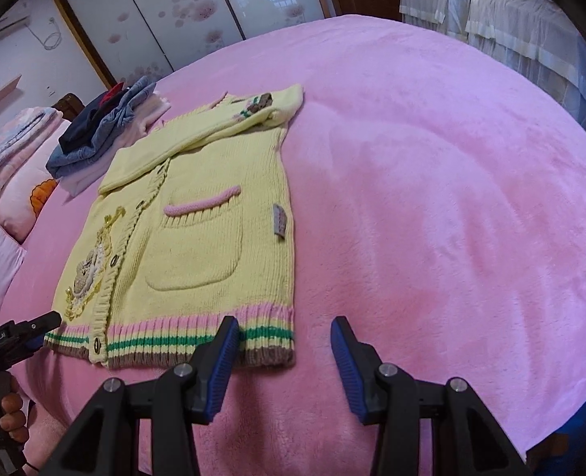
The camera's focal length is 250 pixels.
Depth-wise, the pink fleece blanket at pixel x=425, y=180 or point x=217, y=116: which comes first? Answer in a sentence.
The closer one is the pink fleece blanket at pixel x=425, y=180.
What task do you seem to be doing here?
Folding clothes and stacking them.
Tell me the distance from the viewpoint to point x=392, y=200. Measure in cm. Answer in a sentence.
It's about 15.2 centimetres away.
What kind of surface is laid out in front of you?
A surface covered in pink fabric
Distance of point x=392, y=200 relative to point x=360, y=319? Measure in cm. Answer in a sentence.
It comes to 8.1 centimetres.
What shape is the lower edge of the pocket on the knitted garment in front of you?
Curved, like a U
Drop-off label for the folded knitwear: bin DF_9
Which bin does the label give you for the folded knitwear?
Bin DF_9
